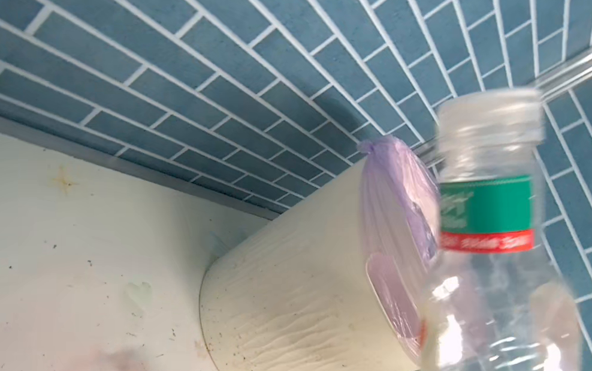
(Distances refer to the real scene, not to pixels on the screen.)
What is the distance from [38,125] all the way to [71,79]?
82 mm

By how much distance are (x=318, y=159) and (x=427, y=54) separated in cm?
24.2

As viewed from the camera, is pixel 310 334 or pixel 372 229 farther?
pixel 310 334

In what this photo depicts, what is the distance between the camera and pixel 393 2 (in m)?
0.476

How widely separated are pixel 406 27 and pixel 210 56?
9.17 inches

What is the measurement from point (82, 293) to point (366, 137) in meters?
0.473

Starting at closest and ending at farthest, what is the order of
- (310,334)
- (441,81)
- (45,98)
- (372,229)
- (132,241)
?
(372,229)
(310,334)
(45,98)
(132,241)
(441,81)

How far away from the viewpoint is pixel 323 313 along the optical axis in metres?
0.419

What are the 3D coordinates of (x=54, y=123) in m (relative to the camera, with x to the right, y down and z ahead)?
(-0.268, -0.059, 0.495)

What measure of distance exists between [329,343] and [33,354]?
0.905 ft

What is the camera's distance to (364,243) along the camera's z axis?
39.7 centimetres

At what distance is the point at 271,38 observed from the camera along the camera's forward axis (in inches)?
18.56

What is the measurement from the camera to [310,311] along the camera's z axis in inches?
16.82

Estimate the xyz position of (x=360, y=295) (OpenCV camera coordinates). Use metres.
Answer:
(0.066, 0.106, 0.396)

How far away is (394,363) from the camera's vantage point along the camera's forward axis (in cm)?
41.7

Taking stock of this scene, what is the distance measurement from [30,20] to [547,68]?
70.2 cm

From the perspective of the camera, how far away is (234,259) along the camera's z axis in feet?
1.738

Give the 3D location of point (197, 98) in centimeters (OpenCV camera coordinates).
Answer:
(-11.6, -9.1, 51.8)

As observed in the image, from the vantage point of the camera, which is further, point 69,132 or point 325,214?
point 69,132

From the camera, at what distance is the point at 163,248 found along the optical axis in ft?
1.738

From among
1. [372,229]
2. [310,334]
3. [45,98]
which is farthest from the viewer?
[45,98]

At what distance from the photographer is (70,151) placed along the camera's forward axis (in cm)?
49.8

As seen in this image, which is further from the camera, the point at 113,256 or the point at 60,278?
the point at 113,256
